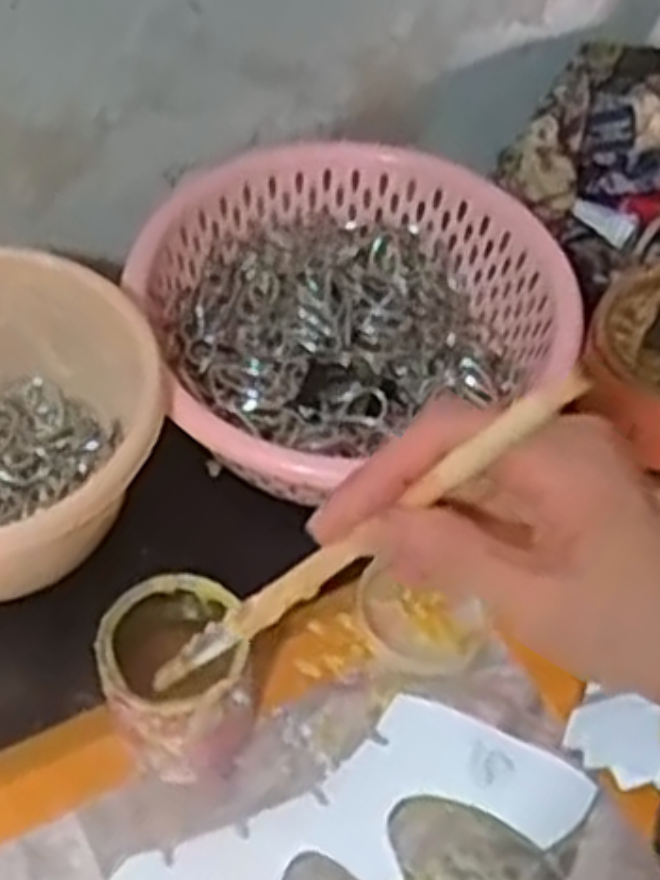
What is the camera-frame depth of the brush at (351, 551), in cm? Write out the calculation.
Edge pixels: (152, 689), (584, 375)
True size parallel to the image plane ≈ 18.3 cm
Apparent size = √((584 − 152)² + (689 − 375)²) = 534 px
Focal length ≈ 1280 px
Depth = focal length × true size ÷ apparent size = 1280 × 18.3 ÷ 534 = 43.9 cm
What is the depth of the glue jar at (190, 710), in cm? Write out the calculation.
Edge pixels: (177, 572), (178, 784)
True size parallel to the image plane ≈ 9.2 cm
Apparent size = √((178 − 177)² + (784 − 572)²) = 212 px
Depth = focal length × true size ÷ apparent size = 1280 × 9.2 ÷ 212 = 55.5 cm
